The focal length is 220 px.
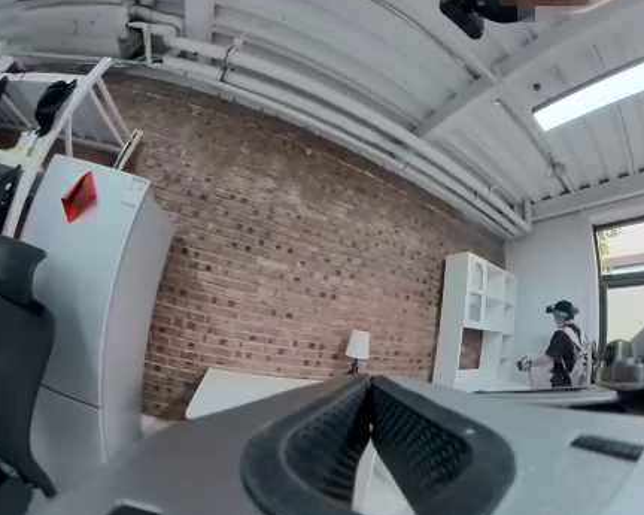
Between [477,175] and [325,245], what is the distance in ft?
6.468

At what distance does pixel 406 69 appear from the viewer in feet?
4.321

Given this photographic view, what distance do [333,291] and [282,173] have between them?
916mm

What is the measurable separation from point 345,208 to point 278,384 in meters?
1.305

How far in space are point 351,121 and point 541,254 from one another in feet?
8.864

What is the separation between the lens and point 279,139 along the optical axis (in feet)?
5.338

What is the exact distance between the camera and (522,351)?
185.1cm

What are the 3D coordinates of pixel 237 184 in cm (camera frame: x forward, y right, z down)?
(147.9, -57.0, -48.4)

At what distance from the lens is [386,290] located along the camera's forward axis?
172.7 cm

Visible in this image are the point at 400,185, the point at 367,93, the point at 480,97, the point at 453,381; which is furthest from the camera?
the point at 400,185

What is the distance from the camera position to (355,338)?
1.447 meters

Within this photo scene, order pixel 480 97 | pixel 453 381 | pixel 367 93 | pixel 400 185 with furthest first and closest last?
1. pixel 400 185
2. pixel 367 93
3. pixel 453 381
4. pixel 480 97

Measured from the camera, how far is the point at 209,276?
1.335 meters

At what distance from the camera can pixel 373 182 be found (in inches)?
73.17

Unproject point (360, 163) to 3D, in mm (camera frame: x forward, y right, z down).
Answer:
(1844, 305, -815)

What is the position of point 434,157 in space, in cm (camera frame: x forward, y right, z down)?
(156.2, 86.6, -82.0)

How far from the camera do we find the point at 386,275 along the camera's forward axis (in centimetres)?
175.0

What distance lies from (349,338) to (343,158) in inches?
56.22

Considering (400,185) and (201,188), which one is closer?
(201,188)

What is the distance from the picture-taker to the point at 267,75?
1259mm

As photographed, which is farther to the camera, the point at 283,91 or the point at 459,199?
the point at 459,199

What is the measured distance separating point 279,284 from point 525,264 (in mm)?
2919

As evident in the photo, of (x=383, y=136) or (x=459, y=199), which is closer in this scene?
(x=383, y=136)
